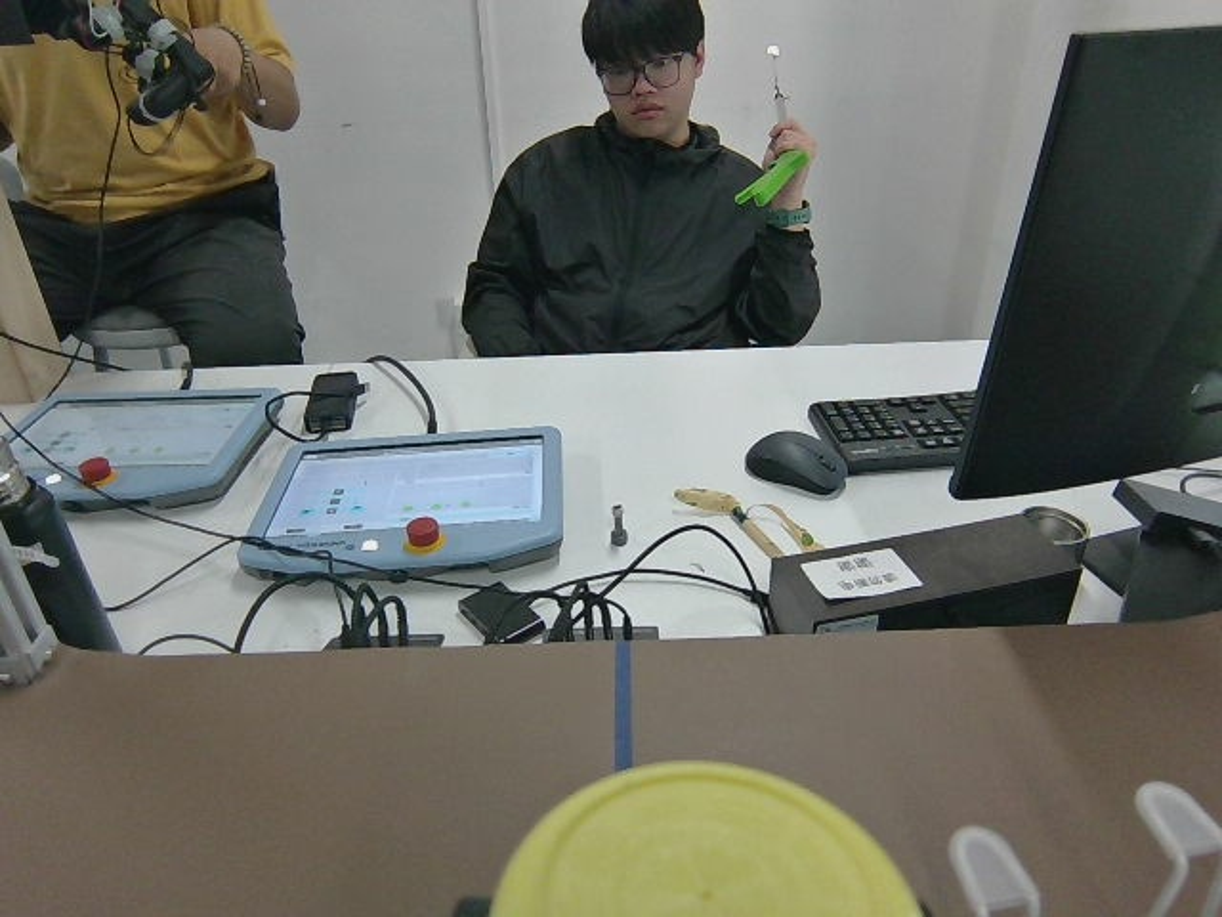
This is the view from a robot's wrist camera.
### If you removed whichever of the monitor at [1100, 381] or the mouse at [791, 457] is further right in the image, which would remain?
the mouse

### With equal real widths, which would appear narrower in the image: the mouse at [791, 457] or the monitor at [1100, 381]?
the mouse

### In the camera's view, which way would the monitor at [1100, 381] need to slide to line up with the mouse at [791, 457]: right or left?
left

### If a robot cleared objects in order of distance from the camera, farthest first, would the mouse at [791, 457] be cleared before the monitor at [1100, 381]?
yes

